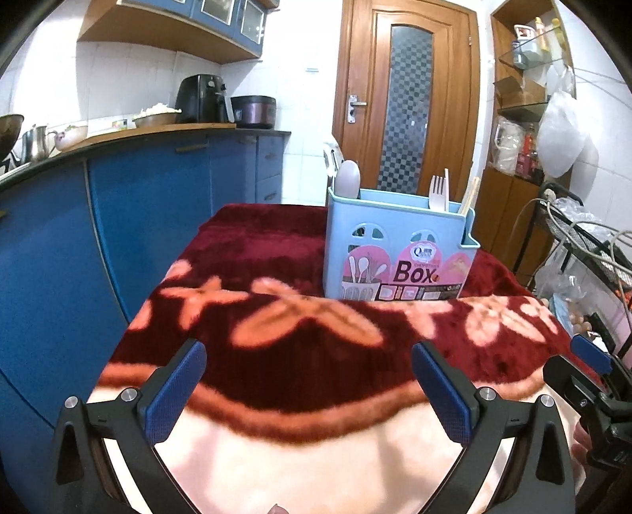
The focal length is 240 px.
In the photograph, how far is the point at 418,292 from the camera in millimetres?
270

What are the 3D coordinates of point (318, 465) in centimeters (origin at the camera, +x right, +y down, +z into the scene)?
(0.2, 12.6, 10.9)

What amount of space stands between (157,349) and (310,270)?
0.213 m

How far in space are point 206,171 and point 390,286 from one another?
74.2 centimetres

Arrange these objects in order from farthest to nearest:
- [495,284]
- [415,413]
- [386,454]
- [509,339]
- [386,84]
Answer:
[386,84], [495,284], [509,339], [415,413], [386,454]

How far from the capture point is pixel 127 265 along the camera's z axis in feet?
1.591

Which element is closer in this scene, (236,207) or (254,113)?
(236,207)

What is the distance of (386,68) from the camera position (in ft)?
3.545

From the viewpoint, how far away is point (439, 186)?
0.908 feet

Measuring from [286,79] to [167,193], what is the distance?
113.8cm

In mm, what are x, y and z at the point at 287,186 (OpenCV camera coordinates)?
(-185, -460, 1544)

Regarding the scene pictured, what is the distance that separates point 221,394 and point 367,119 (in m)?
1.478

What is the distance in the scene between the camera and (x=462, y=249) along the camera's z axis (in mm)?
249

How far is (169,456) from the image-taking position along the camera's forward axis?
96mm

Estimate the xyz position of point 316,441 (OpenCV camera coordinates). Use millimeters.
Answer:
(1, 118, 126)

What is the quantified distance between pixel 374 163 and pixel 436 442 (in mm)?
1452

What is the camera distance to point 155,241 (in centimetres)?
58.1

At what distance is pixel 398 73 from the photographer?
1083 millimetres

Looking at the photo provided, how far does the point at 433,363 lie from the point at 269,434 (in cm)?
11.3

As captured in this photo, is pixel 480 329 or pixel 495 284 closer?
pixel 480 329

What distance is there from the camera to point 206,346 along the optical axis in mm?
186

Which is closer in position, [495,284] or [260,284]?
[260,284]

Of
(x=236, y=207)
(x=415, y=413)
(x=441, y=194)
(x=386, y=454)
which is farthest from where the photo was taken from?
(x=236, y=207)
